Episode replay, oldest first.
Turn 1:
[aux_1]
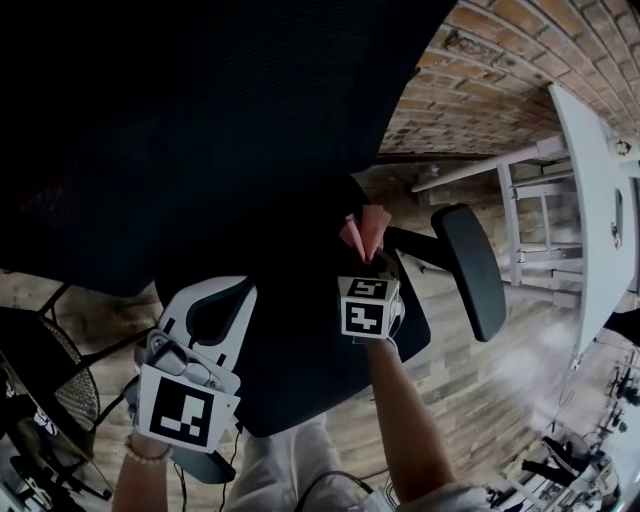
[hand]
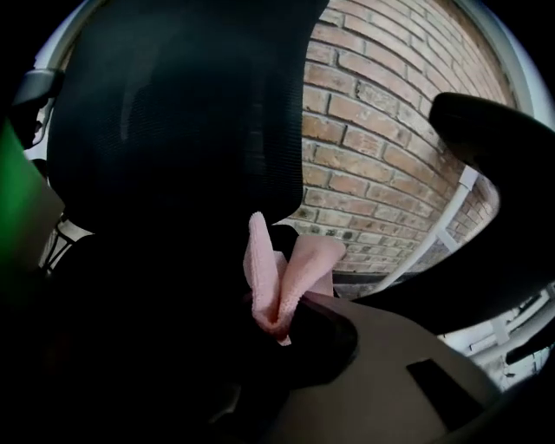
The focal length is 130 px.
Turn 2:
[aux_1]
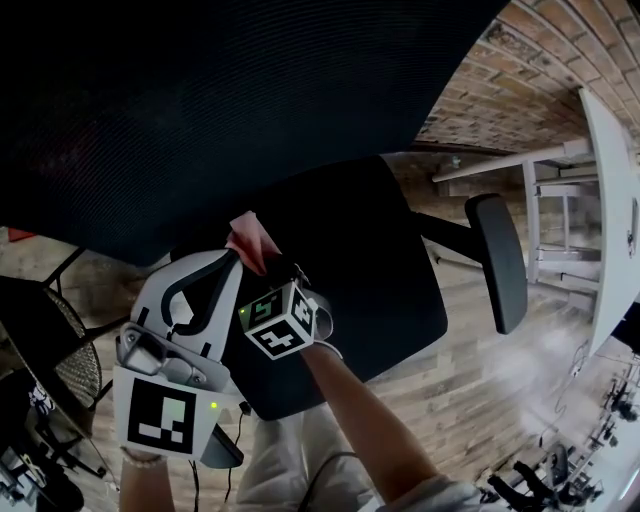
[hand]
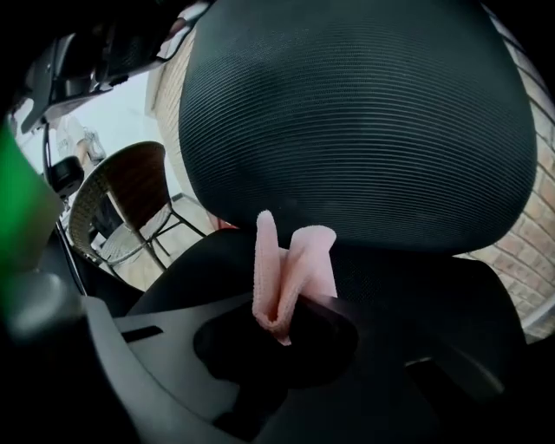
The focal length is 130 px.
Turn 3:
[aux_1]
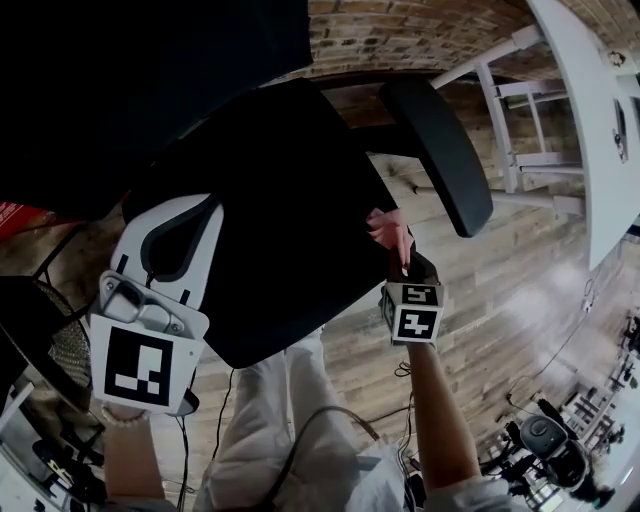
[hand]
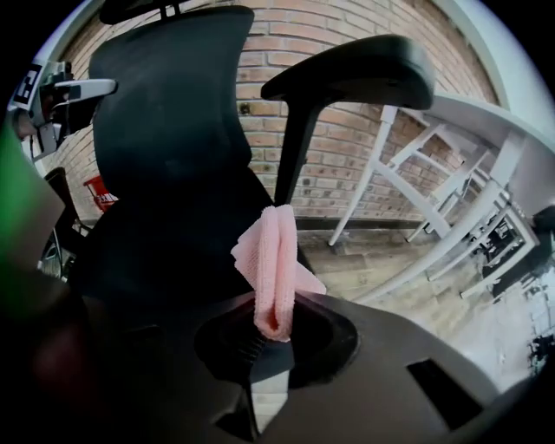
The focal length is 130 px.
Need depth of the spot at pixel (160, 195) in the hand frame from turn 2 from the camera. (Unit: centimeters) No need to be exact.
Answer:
The distance from the camera to the spot at pixel (160, 195) in the hand frame from turn 2 is 43cm.
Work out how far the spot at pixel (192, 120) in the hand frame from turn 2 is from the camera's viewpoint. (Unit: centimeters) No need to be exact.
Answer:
The spot at pixel (192, 120) in the hand frame from turn 2 appears at a camera distance of 10cm.
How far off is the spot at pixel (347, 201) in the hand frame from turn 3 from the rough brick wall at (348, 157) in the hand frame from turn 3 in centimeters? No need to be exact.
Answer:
Measured in 3D, the distance from the rough brick wall at (348, 157) in the hand frame from turn 3 to the spot at pixel (347, 201) in the hand frame from turn 3 is 27cm.
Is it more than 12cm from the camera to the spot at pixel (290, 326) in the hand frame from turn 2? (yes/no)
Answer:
no
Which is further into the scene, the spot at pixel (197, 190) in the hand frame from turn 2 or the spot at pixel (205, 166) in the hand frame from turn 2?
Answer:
For the spot at pixel (197, 190) in the hand frame from turn 2 versus the spot at pixel (205, 166) in the hand frame from turn 2, the deeper object is the spot at pixel (197, 190) in the hand frame from turn 2.
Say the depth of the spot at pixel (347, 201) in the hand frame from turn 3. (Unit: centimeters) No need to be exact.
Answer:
The z-distance from the camera to the spot at pixel (347, 201) in the hand frame from turn 3 is 72cm.
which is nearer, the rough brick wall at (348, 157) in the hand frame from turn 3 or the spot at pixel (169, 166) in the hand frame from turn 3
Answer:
Between the rough brick wall at (348, 157) in the hand frame from turn 3 and the spot at pixel (169, 166) in the hand frame from turn 3, the lens is nearest to the spot at pixel (169, 166) in the hand frame from turn 3.
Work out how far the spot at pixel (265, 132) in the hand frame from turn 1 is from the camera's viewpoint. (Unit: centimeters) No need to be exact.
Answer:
From the look of it, the spot at pixel (265, 132) in the hand frame from turn 1 is 14cm from the camera.
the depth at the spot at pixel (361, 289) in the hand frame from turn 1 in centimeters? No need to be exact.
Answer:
From the look of it, the spot at pixel (361, 289) in the hand frame from turn 1 is 63cm from the camera.
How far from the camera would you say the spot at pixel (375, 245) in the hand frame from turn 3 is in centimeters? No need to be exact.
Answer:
The spot at pixel (375, 245) in the hand frame from turn 3 sits 79cm from the camera.
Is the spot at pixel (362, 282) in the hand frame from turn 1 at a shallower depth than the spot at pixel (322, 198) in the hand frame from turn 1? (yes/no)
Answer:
no
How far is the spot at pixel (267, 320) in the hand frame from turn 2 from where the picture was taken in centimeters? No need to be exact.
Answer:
The estimated depth of the spot at pixel (267, 320) in the hand frame from turn 2 from the camera is 8cm.
